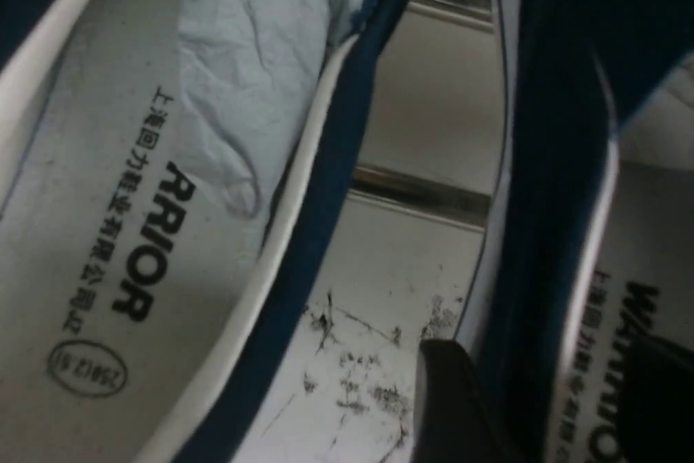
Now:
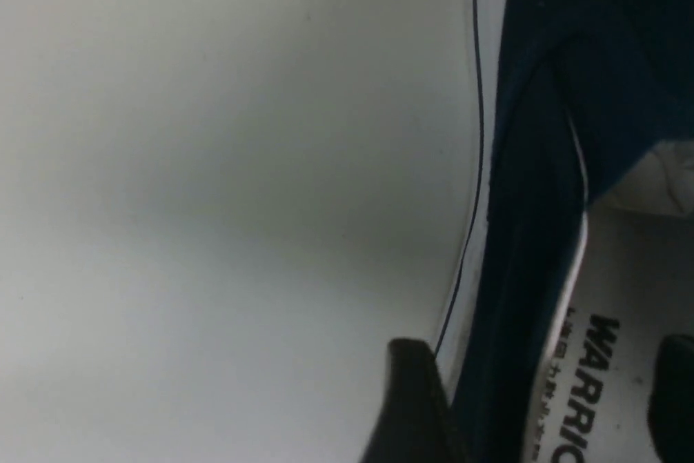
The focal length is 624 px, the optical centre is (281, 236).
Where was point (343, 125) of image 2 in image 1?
out of view
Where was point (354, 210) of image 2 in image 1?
out of view
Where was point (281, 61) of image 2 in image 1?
out of view
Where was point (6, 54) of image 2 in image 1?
out of view
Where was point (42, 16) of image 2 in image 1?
out of view
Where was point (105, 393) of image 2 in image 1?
out of view
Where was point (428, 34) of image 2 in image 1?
out of view
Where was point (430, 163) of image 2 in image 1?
out of view
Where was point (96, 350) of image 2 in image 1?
out of view
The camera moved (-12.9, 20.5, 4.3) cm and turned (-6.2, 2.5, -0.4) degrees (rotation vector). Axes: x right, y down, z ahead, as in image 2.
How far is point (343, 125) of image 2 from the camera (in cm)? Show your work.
Match in image 1: out of view, so can't triangulate
Depth by eye ≈ 18.1 cm
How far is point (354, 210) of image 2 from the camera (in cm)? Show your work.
Match in image 1: out of view, so can't triangulate
Depth by eye ≈ 18.1 cm
